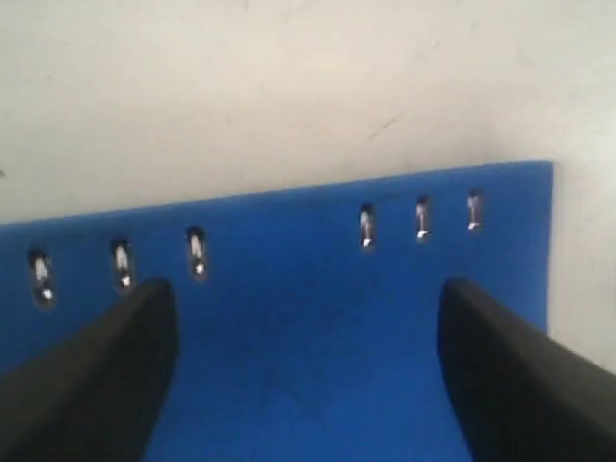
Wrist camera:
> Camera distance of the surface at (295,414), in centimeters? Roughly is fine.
17 centimeters
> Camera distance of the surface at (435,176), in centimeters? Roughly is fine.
18 centimeters
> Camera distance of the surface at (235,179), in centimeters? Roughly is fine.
17 centimeters
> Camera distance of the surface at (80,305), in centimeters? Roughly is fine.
15 centimeters
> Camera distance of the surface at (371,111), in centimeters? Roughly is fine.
19 centimeters
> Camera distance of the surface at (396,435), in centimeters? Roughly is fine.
18 centimeters
